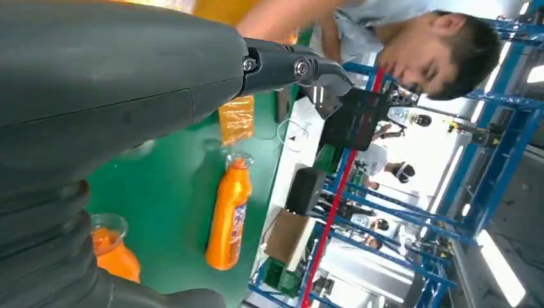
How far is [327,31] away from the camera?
80.2cm

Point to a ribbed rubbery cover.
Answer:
(44, 256)

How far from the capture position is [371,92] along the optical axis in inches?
73.17

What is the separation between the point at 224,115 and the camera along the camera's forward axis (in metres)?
0.49
